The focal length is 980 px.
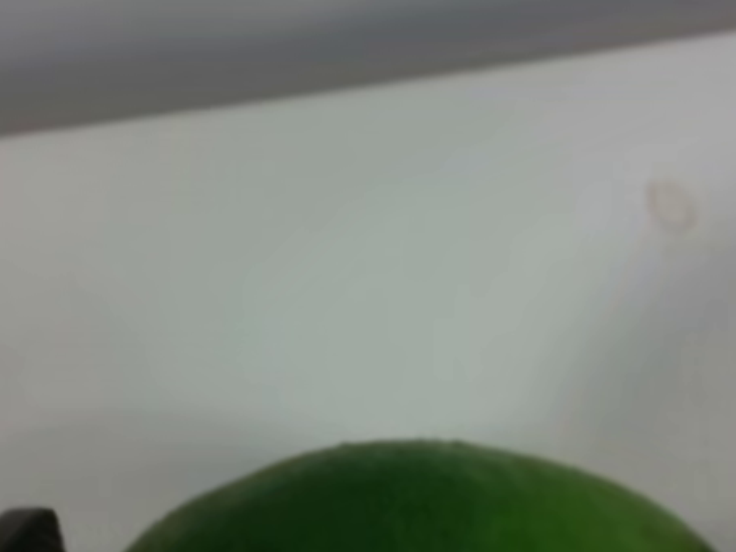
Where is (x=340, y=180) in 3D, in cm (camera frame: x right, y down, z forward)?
(-0.7, -2.3, 23.6)

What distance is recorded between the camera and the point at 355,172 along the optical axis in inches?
9.33

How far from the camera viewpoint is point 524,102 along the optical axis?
9.79 inches

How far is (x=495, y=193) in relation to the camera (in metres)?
0.237

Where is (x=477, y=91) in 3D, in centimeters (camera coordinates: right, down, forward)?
(2.8, -4.7, 25.0)

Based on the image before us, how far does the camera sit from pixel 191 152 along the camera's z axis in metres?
0.238

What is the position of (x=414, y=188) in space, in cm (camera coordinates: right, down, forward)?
(1.1, -2.1, 23.6)

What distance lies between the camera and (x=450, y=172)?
238mm

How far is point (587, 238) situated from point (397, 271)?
46 millimetres

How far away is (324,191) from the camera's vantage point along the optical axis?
0.769ft

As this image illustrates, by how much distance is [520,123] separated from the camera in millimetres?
246

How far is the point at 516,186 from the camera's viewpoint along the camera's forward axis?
23.8cm

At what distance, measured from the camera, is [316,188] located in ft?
0.770

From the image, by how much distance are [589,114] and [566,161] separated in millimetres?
15
